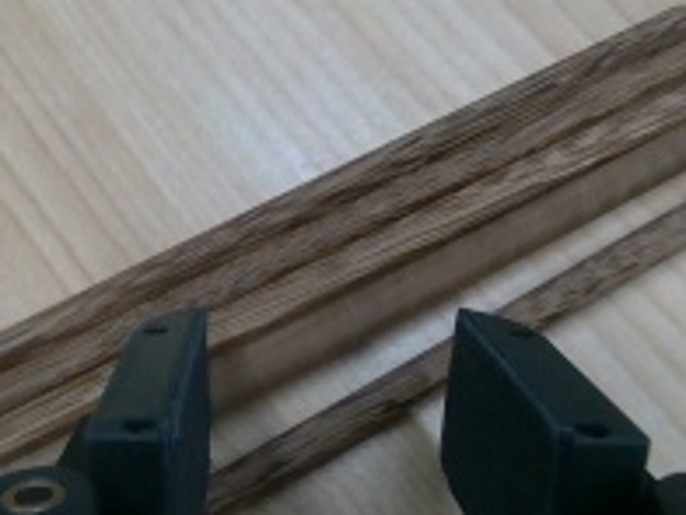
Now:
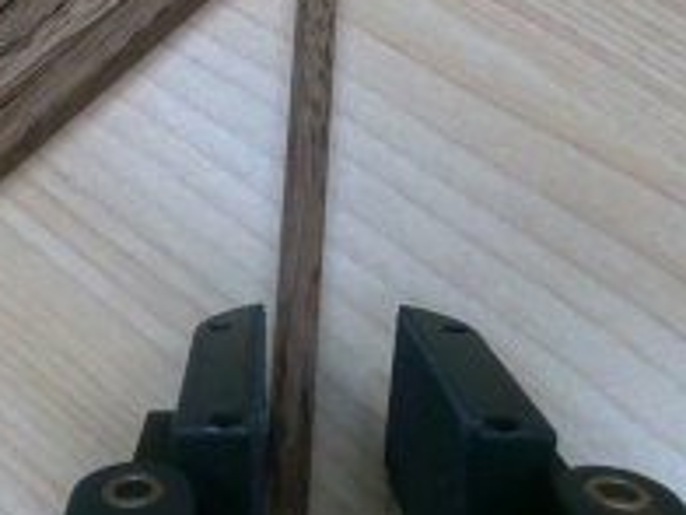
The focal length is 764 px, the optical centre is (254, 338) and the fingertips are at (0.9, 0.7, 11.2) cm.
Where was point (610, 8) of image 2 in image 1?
out of view
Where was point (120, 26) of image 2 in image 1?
[593, 188]
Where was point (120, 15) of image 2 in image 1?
[594, 178]
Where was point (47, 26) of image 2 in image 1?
[519, 167]
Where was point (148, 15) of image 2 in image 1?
[623, 185]
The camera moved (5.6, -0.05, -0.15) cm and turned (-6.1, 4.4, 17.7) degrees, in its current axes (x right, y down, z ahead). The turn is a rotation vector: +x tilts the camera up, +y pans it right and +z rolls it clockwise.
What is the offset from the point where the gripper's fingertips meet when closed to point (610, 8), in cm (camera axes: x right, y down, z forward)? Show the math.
In image 1: out of view, so can't triangulate
Depth by eye: about 13.4 cm
Right of the camera = (x - centre x) * depth / focal length = (610 - 254) * 13.4 / 764 = 6.2 cm
Down from the camera = (y - centre y) * depth / focal length = (8 - 338) * 13.4 / 764 = -5.8 cm
From the fingertips = (right, down, depth) - fingertips = (6.2, -5.8, 13.4) - (0.9, 0.7, 11.2) = (5.3, -6.5, 2.2) cm
Would the fingertips close on that exact spot? no
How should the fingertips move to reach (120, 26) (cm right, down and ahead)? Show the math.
In image 1: (593, 188)
Lens distortion: small
Without the rotation = (593, 188) rotated by (6.1, -4.4, -17.7) degrees = (462, 19)
Shift in x = 462 - 120 = 342 px
Pixels from centre = 462 - 254 = 208 px
Depth = (focal length * move right - pixels from centre * move ahead) / shift = (764 * 5.6 - 208 * (-0.15)) / 342 = (4278.4 - (-31.2)) / 342 = 4309.6 / 342 = 12.6 cm
Right of the camera = (x - centre x) * depth / focal length = (120 - 254) * 12.6 / 764 = -2.2 cm
Down from the camera = (y - centre y) * depth / focal length = (26 - 338) * 12.6 / 764 = -5.1 cm
From the fingertips = (right, down, depth) - fingertips = (-2.2, -5.1, 12.6) - (0.9, 0.7, 11.2) = (-3.1, -5.8, 1.4) cm
Would the fingertips close on that exact spot? no
